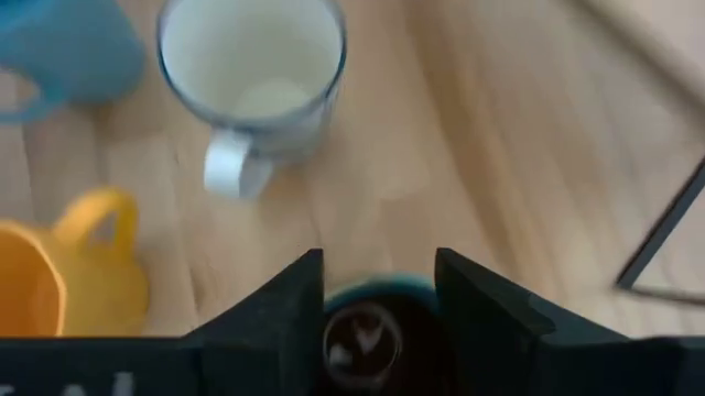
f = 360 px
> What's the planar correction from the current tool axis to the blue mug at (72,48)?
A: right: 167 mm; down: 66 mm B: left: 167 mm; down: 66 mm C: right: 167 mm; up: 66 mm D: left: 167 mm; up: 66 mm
D
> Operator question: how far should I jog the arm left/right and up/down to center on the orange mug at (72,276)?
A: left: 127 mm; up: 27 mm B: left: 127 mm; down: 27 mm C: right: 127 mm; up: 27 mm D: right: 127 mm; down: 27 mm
B
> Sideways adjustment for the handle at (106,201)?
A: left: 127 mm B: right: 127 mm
A
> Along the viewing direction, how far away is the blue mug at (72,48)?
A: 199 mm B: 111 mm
A
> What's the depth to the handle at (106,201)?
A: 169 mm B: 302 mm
A
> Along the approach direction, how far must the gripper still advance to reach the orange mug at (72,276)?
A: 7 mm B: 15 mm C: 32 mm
C
